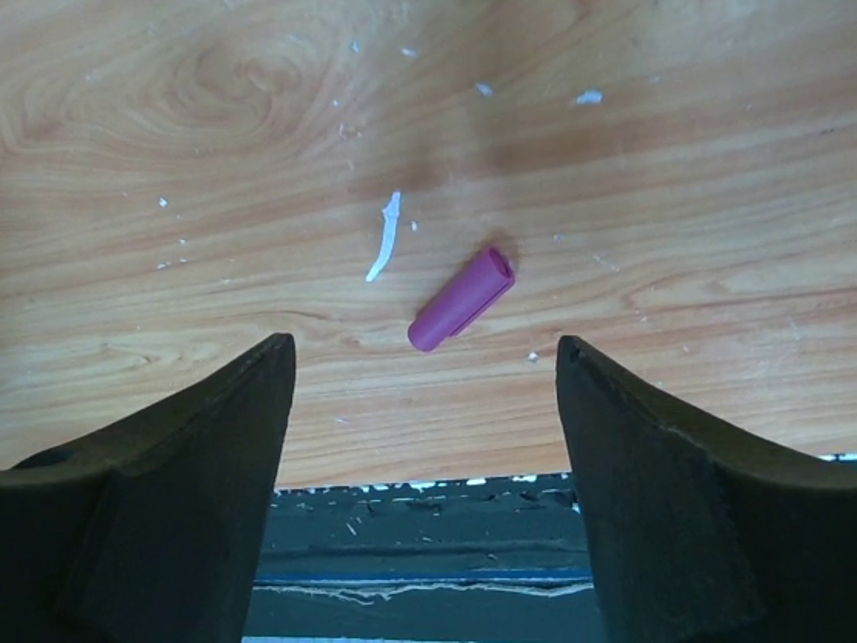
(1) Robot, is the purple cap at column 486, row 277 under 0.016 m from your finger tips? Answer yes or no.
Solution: No
